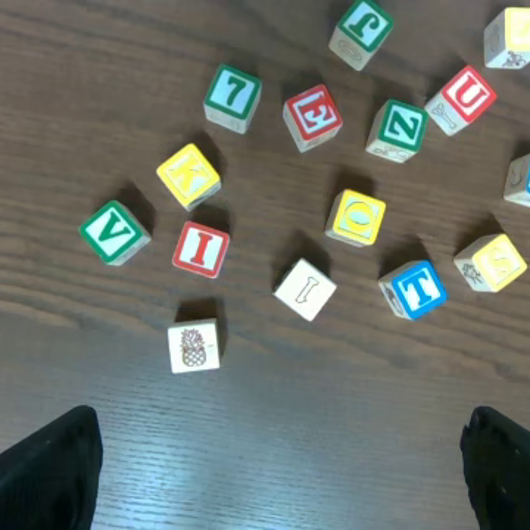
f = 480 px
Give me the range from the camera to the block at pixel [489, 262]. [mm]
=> 323 mm
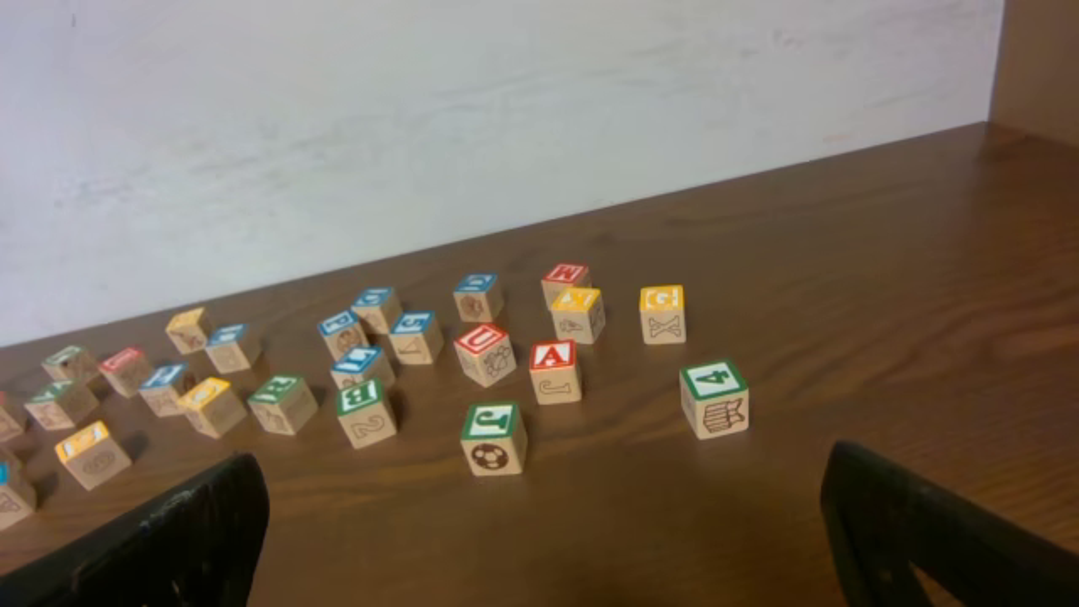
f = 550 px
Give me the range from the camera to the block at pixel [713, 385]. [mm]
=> 305 mm
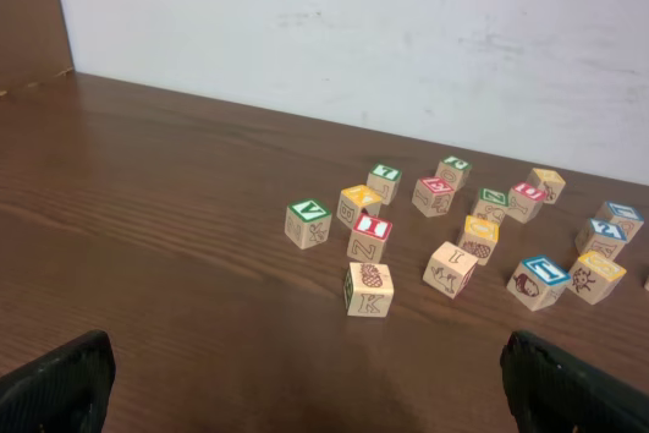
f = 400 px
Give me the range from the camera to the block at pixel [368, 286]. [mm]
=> 287 mm
